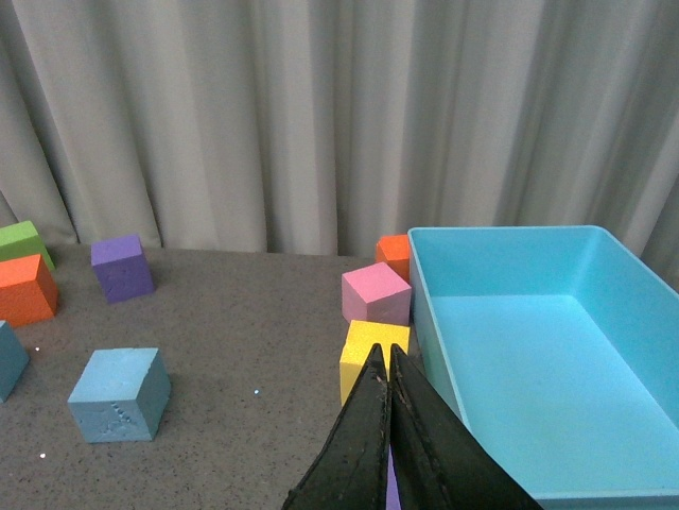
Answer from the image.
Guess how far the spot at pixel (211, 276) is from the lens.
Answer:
0.609 meters
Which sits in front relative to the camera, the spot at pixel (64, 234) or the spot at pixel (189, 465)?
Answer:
the spot at pixel (189, 465)
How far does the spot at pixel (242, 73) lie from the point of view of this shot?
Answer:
0.545 meters
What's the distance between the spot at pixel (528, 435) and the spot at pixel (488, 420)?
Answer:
0.037 meters
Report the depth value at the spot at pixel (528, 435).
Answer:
0.389 meters
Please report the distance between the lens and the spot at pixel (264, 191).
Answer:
0.652 meters
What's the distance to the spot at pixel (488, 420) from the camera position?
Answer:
0.402 meters
